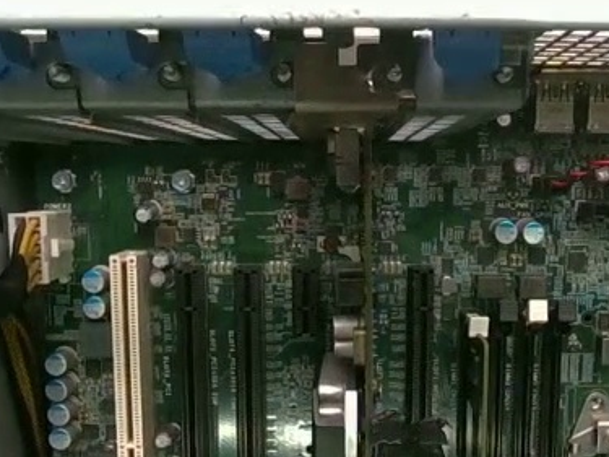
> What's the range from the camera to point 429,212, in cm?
The depth is 22.6 centimetres.
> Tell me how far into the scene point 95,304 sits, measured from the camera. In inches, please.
9.0 inches.
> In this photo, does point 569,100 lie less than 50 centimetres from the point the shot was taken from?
yes
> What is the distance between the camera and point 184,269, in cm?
Estimated at 22.7 centimetres.
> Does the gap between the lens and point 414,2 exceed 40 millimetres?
yes
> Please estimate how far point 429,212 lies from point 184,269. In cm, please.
approx 8.9 centimetres
